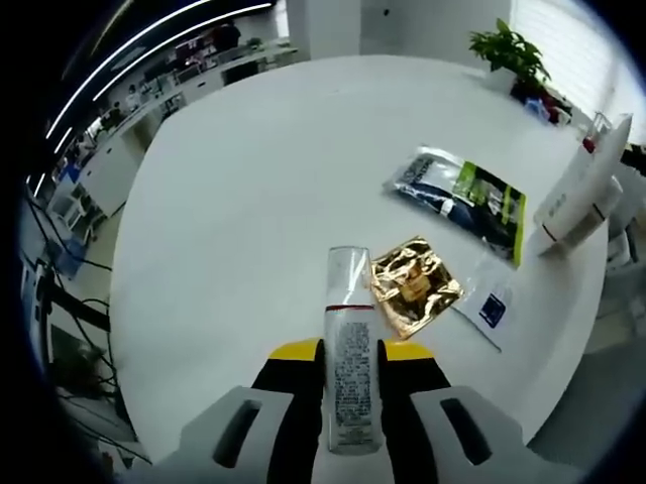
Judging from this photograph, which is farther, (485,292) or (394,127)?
(394,127)

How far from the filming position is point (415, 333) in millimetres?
137

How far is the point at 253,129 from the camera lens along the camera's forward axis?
0.294m

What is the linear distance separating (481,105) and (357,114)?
0.380 metres

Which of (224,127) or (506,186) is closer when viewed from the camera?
(506,186)

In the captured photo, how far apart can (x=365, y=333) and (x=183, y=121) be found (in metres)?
0.706

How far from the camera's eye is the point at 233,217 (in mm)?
197

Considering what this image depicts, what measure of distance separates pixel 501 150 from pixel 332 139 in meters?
0.276

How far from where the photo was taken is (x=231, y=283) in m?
0.160

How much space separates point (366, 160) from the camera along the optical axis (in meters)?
0.229

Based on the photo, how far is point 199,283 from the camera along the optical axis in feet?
0.526

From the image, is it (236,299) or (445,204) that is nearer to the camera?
(236,299)

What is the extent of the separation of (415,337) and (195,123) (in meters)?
0.614

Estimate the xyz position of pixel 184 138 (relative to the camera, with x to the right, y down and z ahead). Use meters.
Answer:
(-0.355, -0.245, 0.330)

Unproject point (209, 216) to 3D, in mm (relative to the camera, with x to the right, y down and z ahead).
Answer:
(-147, -36, 200)

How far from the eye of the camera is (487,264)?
158 millimetres

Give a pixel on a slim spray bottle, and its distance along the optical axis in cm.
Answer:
(350,353), 9.9 cm

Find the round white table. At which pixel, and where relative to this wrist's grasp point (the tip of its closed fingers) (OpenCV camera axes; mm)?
(252, 202), offset (-92, -99, 81)

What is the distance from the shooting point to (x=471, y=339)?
13.0cm

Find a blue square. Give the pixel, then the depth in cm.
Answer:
[488,301], 14.2 cm

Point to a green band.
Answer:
(468, 178)

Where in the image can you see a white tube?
[580, 193]
